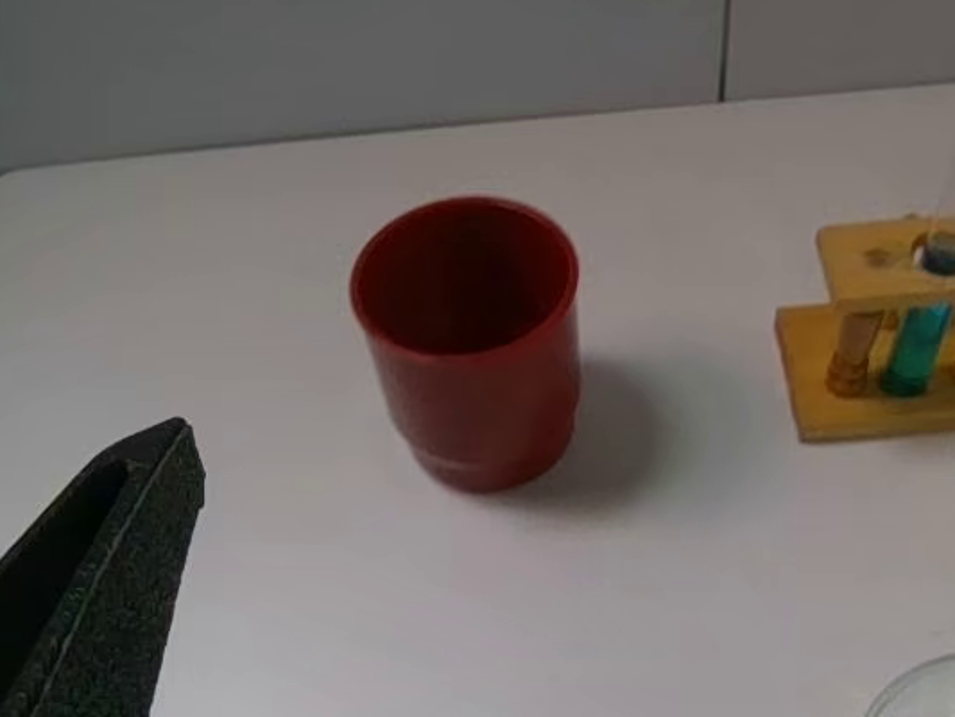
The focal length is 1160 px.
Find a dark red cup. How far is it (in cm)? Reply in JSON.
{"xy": [466, 271], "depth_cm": 45.7}
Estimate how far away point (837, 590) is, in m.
0.430
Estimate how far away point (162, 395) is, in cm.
50.0
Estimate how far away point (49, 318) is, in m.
0.530
